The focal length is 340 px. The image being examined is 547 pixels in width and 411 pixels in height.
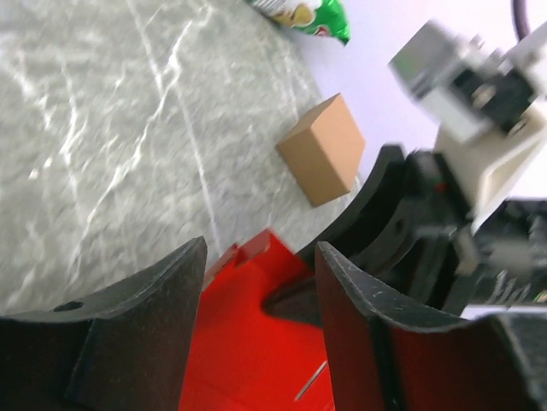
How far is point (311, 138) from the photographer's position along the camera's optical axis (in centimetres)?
37.9

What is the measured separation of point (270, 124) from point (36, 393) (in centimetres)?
38.7

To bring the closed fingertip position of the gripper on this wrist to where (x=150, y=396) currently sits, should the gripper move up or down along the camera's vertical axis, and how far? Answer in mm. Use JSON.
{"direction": "down", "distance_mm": 34}

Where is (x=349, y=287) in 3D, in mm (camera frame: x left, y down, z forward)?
(-21, 22, 92)

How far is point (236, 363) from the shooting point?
215 millimetres

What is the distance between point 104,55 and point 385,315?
0.869 ft

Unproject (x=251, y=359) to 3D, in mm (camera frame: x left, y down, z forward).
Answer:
(14, 99, 219)

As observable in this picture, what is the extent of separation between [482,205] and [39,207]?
21.1cm

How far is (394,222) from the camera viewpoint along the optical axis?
149 mm

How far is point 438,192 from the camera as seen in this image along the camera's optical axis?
0.480 feet

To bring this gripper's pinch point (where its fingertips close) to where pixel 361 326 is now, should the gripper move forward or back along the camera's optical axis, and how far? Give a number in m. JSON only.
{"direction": "back", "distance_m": 0.074}

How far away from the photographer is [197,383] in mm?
203

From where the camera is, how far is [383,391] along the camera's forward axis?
66 millimetres

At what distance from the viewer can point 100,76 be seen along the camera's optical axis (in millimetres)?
234

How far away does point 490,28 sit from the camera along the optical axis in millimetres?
512

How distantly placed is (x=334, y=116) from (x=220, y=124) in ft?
0.623

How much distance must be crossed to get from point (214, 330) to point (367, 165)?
0.530 metres

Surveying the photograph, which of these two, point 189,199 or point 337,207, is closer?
point 189,199

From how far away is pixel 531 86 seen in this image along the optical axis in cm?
11.1

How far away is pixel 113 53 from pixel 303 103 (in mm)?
330

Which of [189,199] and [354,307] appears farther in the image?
[189,199]

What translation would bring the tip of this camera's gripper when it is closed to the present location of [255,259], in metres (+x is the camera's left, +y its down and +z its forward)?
(0.004, 0.014, 0.055)

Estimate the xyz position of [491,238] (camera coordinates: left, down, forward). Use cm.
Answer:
(-10.3, 1.4, 15.5)

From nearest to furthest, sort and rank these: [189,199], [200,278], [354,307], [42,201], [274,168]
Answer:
1. [354,307]
2. [200,278]
3. [42,201]
4. [189,199]
5. [274,168]

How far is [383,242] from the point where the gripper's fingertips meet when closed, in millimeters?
57

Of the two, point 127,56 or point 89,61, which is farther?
point 127,56

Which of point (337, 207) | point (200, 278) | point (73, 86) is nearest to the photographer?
point (200, 278)
